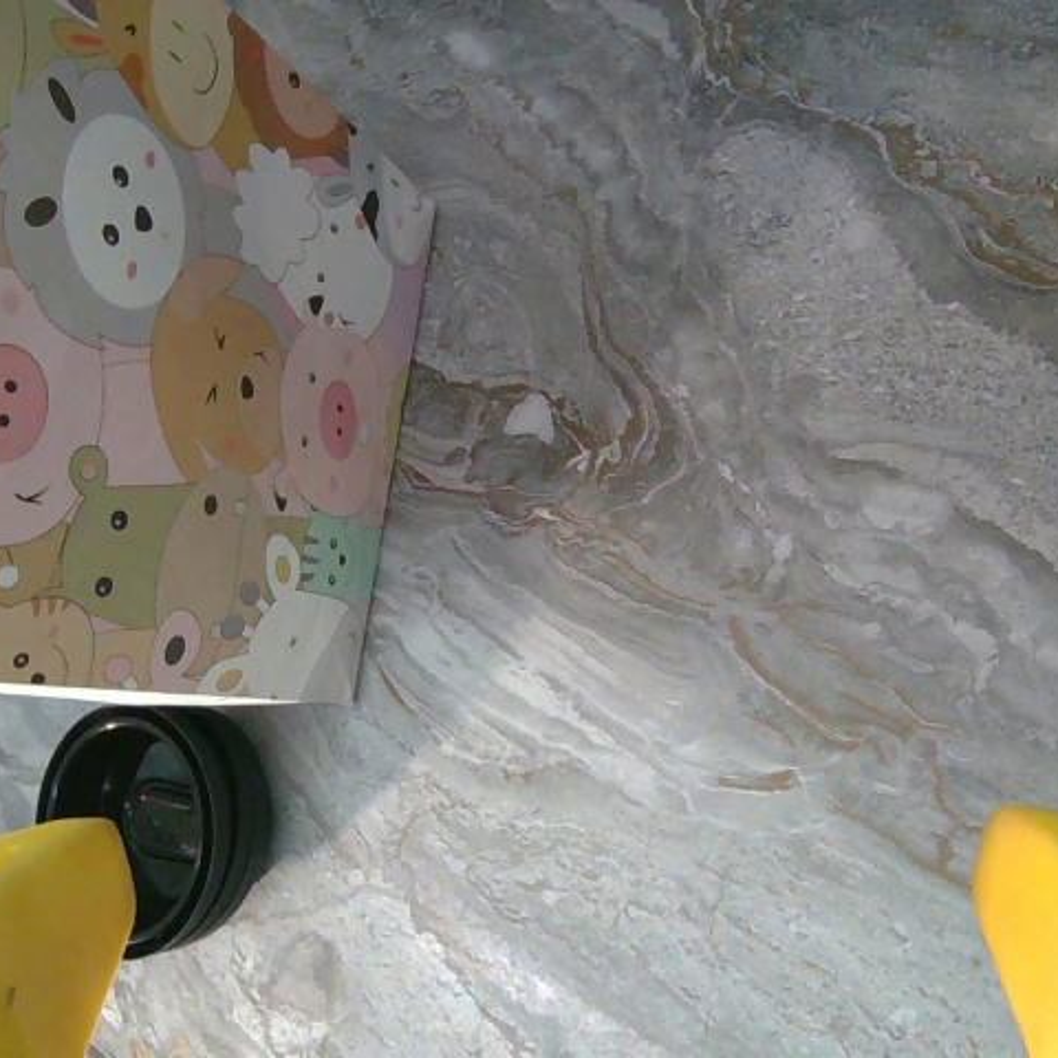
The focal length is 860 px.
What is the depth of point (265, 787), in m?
0.328
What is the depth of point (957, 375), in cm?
25.7
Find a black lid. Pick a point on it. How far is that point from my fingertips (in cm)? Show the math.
Where the fingertips would meet: pixel (554, 855), depth ≈ 9.3 cm
Black lid: pixel (173, 776), depth ≈ 32.5 cm
Forward = object depth - fingertip depth = 32.5 - 9.3 = 23.2 cm
Right of the fingertips ≈ -14.3 cm
Down from the fingertips ≈ 5.9 cm
Distance = sqrt(forward^2 + right^2 + down^2) = sqrt(23.2^2 + (-14.3)^2 + 5.9^2) = 27.9 cm
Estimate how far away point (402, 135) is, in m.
0.381
